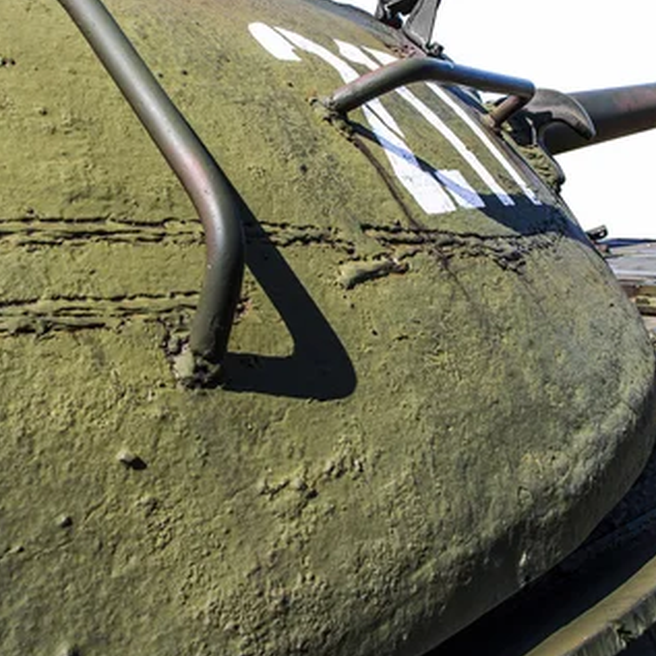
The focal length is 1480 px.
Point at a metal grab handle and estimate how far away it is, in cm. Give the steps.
Position in the image: (464, 77)
Endpoints: (323, 100), (584, 110)
Apparent span = √((584 - 323)² + (110 - 100)²) = 261 px
Real span ≈ 45.4 cm
Depth = focal length · real span / apparent span = 1480 · 45.4 / 261 = 257.4 cm
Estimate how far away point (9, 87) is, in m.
2.242
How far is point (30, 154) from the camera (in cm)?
217.4
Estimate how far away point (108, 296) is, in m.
2.106
